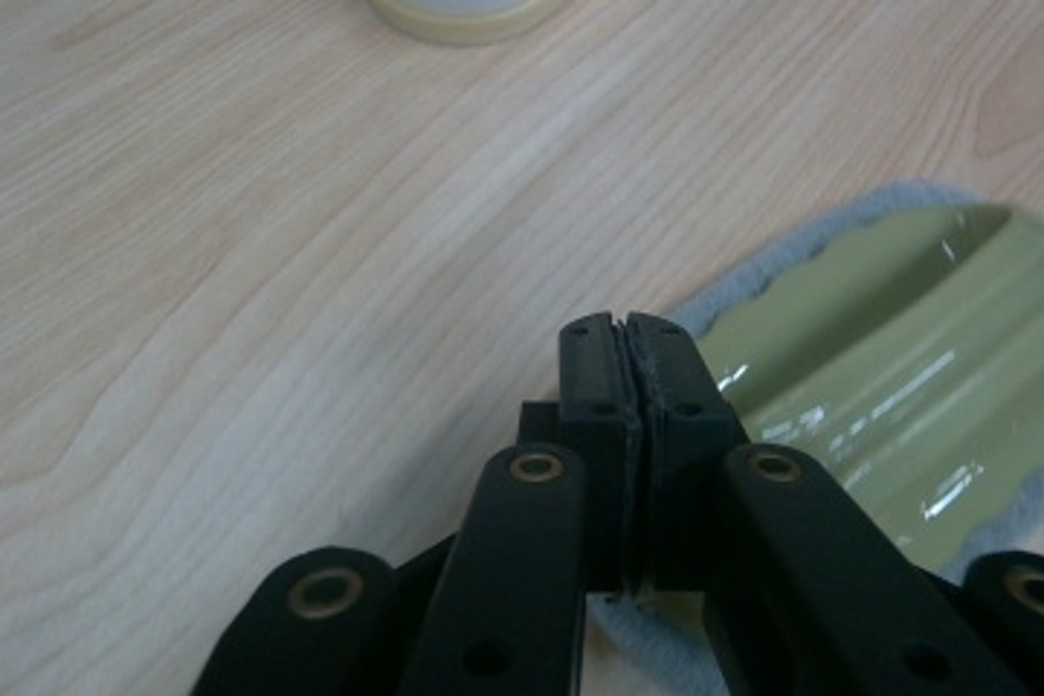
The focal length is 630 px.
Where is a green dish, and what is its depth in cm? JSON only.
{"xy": [929, 378], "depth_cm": 14.2}
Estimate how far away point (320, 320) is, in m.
0.158
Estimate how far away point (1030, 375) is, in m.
0.149
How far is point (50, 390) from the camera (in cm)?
14.8
